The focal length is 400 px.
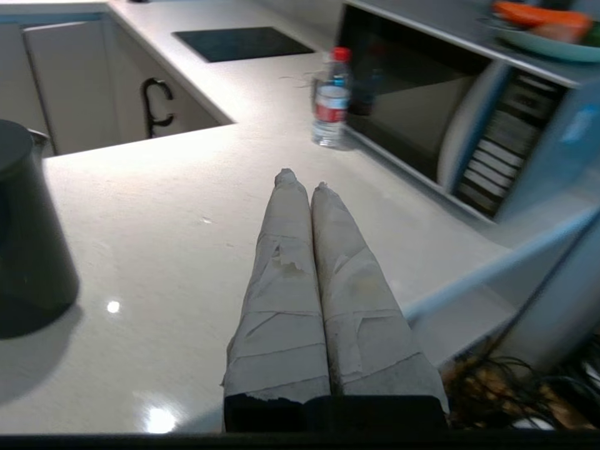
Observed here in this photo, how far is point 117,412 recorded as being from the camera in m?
0.417

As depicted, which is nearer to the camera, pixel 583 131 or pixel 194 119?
pixel 583 131

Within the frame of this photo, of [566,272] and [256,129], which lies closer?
[256,129]

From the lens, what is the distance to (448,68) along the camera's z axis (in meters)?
0.716

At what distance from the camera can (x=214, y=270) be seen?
0.592 meters

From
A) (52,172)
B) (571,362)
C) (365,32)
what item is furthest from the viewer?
(571,362)

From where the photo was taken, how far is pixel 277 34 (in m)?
1.552

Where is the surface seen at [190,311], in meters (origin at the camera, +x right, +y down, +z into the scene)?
(-0.147, 0.117, 0.532)

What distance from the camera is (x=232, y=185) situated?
0.756m

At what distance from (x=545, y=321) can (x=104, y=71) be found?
1.951 m

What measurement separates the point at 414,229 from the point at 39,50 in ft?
5.392

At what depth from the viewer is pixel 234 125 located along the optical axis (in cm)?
92.6

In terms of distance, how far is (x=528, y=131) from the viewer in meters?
0.656

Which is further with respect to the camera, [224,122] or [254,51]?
[254,51]

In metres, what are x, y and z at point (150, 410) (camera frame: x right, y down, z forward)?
(-0.163, 0.204, 0.426)

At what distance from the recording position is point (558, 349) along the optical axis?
1194 millimetres

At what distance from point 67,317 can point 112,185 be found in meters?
0.283

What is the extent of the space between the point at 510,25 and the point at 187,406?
0.810m

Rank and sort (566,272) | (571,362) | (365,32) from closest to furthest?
(365,32) < (566,272) < (571,362)

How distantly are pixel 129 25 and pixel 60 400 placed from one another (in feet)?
4.624

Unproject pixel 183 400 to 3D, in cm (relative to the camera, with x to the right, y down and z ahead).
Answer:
(-13.2, 19.9, 44.1)

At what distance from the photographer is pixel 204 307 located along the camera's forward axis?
53.9cm

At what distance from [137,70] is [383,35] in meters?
1.142
